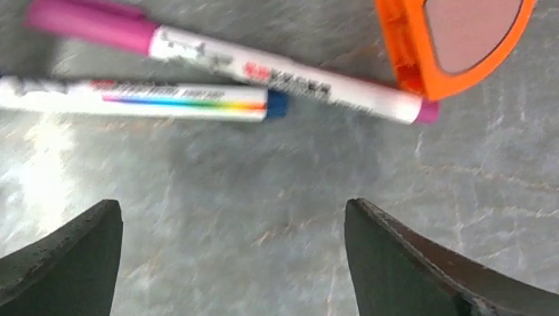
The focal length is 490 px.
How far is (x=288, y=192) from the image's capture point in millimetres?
187

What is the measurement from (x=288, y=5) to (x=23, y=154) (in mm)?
110

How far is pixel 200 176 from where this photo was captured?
182 millimetres

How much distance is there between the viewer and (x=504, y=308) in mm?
72

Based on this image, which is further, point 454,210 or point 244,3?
point 454,210

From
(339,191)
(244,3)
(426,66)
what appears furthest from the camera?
(339,191)

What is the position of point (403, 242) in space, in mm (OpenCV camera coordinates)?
(26, 18, 107)

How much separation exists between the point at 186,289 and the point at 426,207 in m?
0.099

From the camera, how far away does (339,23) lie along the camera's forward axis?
6.73 inches

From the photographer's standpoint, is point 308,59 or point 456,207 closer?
point 308,59

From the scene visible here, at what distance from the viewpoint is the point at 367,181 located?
18.8 centimetres

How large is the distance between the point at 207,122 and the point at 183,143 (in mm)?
12

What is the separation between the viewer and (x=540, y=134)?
0.618 feet

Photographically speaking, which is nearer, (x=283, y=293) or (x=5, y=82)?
(x=5, y=82)

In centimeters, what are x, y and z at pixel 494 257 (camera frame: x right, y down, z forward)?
(8.4, 3.9, 20.2)

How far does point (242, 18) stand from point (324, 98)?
0.039 m

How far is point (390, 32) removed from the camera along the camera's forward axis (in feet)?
0.559

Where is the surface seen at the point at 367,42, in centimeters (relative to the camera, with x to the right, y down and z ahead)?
(3.0, -4.0, 17.4)

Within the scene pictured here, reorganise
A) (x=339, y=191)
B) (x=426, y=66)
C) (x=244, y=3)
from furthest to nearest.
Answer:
(x=339, y=191) > (x=244, y=3) > (x=426, y=66)

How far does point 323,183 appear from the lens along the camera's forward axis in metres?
0.187

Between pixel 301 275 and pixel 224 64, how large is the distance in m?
0.089

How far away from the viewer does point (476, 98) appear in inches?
7.19

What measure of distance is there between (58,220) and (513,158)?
0.569 feet
